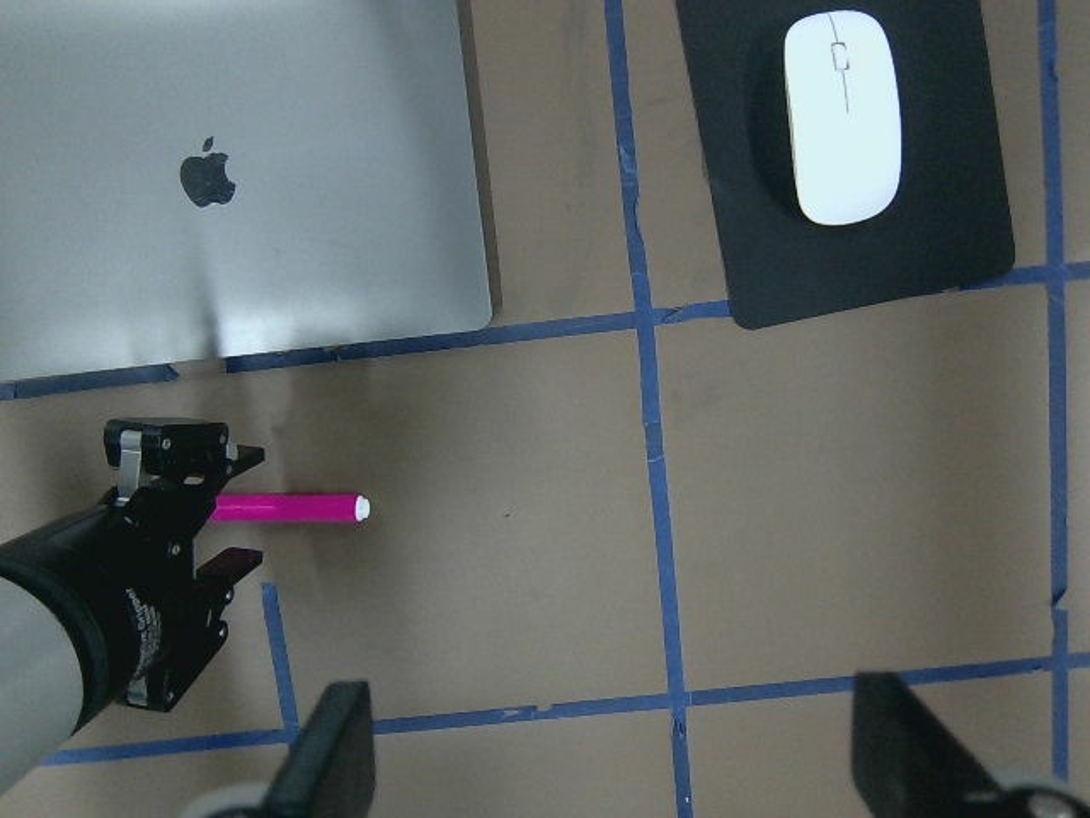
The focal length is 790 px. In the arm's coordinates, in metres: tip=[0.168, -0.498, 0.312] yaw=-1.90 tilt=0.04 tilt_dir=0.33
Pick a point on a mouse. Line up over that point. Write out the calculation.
Mouse: at (838, 58)
Spot straight below the gripper: (583, 462)
Gap right in the image: about 0.139 m
Gap up in the image: about 0.218 m
Image right, in the arm's axes = (cos(yaw), sin(yaw)) = (cos(-1.90), sin(-1.90)) = (-0.323, -0.946)
Image up, in the arm's axes = (-sin(yaw), cos(yaw)) = (0.946, -0.323)
Move = gap right * image right + gap up * image up = 0.139 * (-0.323, -0.946) + 0.218 * (0.946, -0.323) = (0.161, -0.202) m
Target = tip + move = (0.168, -0.498) + (0.161, -0.202) = (0.329, -0.700) m
Length of the move = sqrt(0.161^2 + (-0.202)^2) = 0.258 m
Lined up before the move (within 0.02 m)? 0.258 >= 0.02, so no
